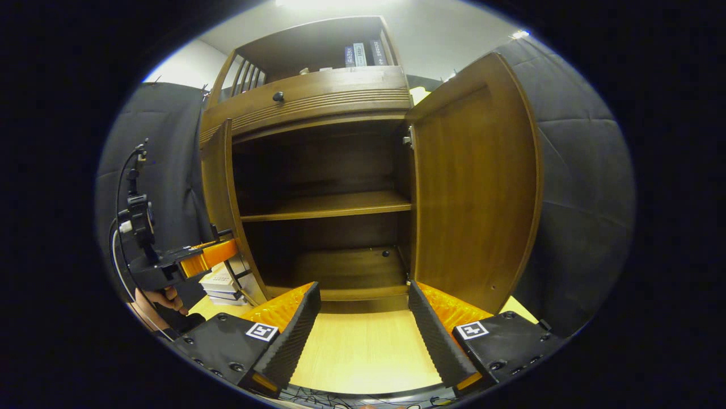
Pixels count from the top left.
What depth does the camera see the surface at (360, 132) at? 0.549 meters.
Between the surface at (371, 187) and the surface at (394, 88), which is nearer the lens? The surface at (394, 88).
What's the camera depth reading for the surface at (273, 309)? 0.092 meters.
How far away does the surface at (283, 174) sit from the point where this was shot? 0.697 meters.
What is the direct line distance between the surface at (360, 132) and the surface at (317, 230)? 0.495 meters.
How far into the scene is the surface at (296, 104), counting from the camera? 0.318 meters.
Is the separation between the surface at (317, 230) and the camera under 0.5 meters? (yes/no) No.
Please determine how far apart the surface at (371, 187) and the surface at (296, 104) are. 0.469 meters.
